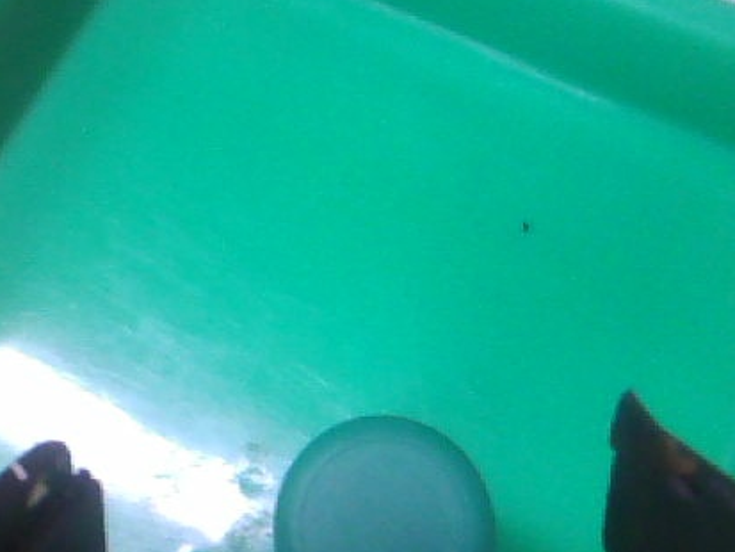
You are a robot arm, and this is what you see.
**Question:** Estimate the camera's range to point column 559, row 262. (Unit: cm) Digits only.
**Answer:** 24.9

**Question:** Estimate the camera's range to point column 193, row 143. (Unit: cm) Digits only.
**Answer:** 25.5

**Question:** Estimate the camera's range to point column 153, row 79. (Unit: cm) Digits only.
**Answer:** 26.1

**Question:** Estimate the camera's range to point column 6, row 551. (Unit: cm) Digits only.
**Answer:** 8.8

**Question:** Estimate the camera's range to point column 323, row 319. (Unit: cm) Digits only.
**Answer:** 24.1

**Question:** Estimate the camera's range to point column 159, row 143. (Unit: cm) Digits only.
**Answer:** 25.4

